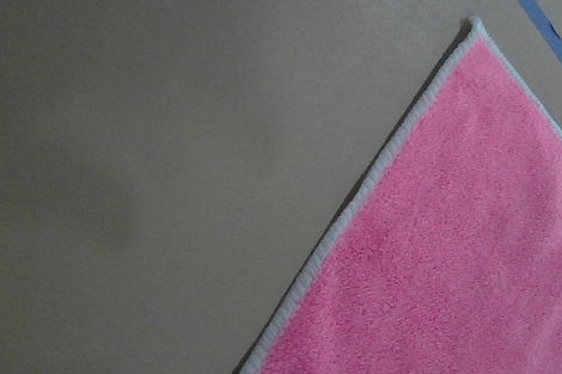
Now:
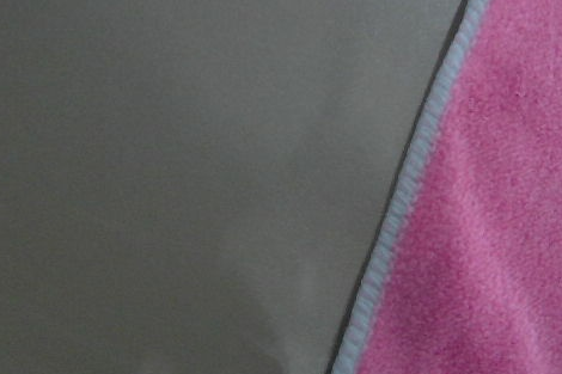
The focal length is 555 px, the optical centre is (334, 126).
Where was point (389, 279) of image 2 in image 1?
[260, 372]
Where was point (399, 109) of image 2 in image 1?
[297, 250]
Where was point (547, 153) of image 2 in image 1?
[391, 294]
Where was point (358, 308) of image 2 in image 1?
out of view
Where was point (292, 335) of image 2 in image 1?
out of view
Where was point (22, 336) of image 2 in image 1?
out of view
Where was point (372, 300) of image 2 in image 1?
out of view
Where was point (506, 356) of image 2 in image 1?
out of view
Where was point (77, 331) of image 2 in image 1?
out of view
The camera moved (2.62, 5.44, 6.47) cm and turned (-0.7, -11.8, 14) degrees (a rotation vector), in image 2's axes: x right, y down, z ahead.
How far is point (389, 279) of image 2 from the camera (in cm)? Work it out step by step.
In image 1: (260, 372)
Lens distortion: small
Without the rotation = (260, 372) rotated by (0.7, 11.8, -14) degrees = (435, 362)
Shift in y = 362 - 279 = 83 px
Pixels from centre = 362 - 126 = 236 px
Depth = (focal length × move down - pixels from centre × move ahead) / shift = (555 × 5.44 - 236 × 6.47) / 83 = (3019.2 - 1526.92) / 83 = 1492.28 / 83 = 18.0 cm
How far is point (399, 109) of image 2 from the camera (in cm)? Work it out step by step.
In image 1: (297, 250)
Lens distortion: small
Without the rotation = (297, 250) rotated by (0.7, 11.8, -14) degrees = (441, 236)
Shift in y = 236 - 109 = 127 px
Pixels from centre = 236 - 126 = 110 px
Depth = (focal length × move down - pixels from centre × move ahead) / shift = (555 × 5.44 - 110 × 6.47) / 127 = (3019.2 - 711.7) / 127 = 2307.5 / 127 = 18.2 cm
